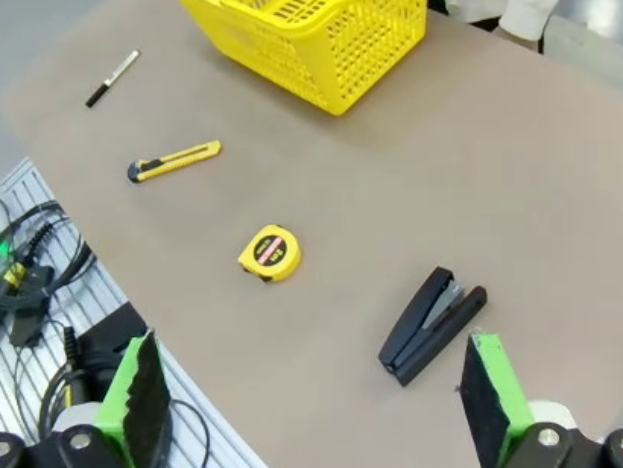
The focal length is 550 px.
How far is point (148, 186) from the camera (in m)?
0.753
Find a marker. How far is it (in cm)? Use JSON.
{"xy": [132, 56], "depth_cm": 94.8}
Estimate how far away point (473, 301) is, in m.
0.503
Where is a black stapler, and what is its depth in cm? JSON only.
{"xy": [439, 310], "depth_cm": 51.3}
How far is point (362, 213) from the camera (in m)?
0.628
